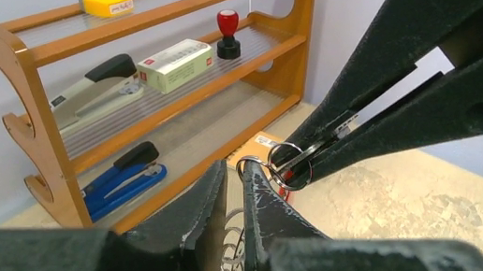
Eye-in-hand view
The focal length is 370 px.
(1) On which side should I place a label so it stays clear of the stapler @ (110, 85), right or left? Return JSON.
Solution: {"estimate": "right"}
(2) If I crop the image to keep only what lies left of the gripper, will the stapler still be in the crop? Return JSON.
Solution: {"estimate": "yes"}
